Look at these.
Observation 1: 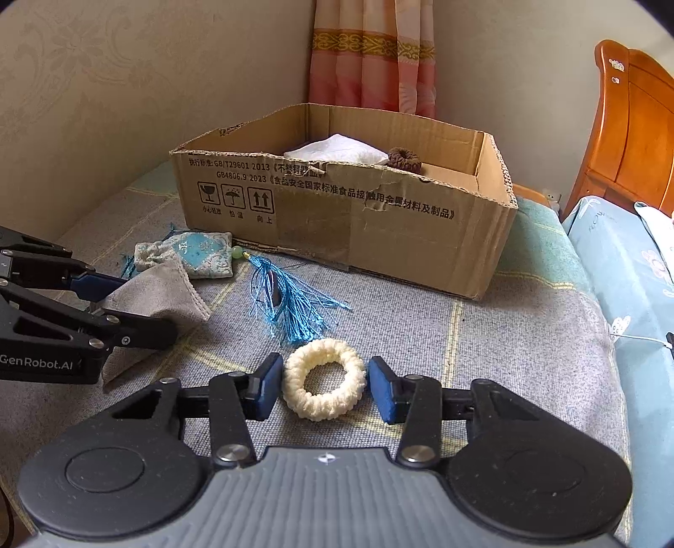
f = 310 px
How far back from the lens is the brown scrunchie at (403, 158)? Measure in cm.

32.1 cm

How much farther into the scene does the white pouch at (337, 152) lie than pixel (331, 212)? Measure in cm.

12.5 cm

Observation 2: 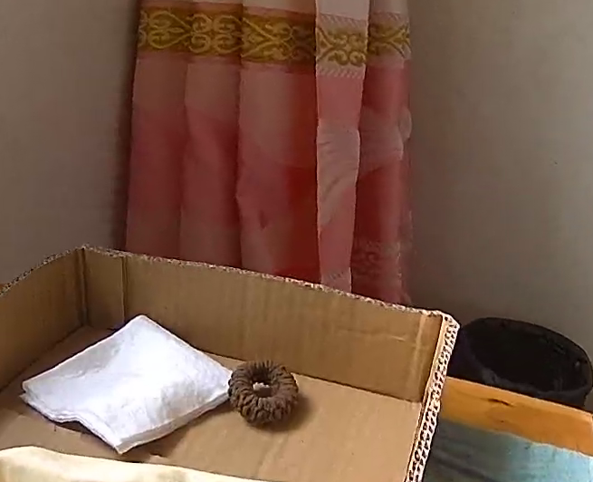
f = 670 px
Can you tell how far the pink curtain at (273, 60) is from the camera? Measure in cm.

79.4 cm

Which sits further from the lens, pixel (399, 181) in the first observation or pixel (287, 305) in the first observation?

pixel (287, 305) in the first observation

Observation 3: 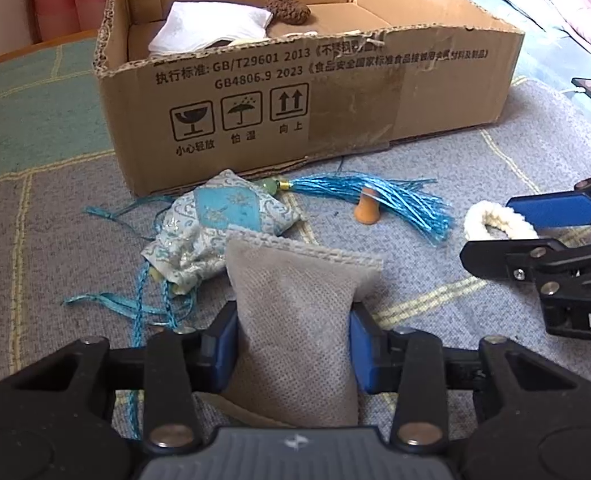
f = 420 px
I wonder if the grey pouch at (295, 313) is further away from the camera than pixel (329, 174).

no

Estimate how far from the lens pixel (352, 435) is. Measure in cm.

6.3 cm

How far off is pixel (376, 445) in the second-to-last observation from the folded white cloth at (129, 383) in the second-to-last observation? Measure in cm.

14.2 cm

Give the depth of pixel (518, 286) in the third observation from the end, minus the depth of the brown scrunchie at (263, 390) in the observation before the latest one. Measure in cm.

-16.2 cm

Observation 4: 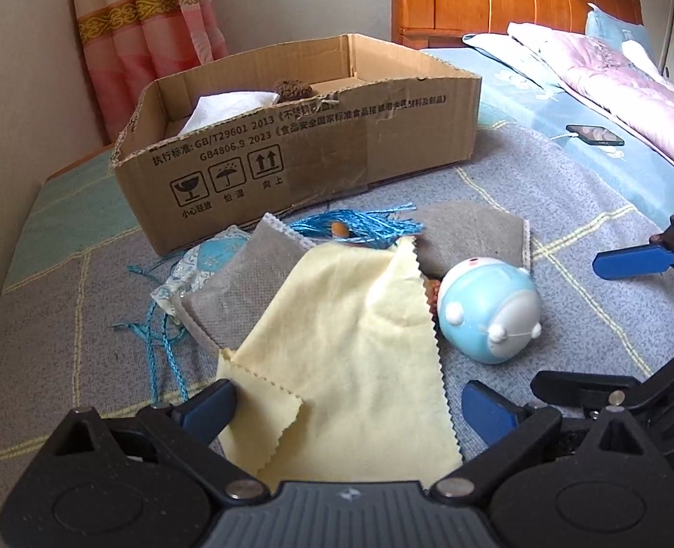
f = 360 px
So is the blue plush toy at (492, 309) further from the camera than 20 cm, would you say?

no

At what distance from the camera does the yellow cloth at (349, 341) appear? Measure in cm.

15.7 cm

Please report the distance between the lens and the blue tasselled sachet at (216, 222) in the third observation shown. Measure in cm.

17.9 cm

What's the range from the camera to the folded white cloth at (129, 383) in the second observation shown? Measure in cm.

36.1 cm

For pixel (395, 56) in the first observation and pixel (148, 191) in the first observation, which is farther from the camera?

pixel (395, 56) in the first observation

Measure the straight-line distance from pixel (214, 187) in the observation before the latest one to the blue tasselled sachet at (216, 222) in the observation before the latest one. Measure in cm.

2.5 cm

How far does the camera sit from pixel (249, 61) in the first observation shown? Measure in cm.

49.1 cm

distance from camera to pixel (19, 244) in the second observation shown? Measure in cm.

68.7 cm

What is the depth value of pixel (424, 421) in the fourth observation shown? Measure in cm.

14.0 cm

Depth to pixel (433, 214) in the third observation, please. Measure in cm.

20.6 cm

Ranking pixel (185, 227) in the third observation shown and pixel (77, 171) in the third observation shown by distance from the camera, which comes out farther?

pixel (77, 171) in the third observation shown

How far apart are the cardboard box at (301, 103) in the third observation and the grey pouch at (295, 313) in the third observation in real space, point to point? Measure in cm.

10.9 cm

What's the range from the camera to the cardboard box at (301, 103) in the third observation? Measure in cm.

20.1 cm

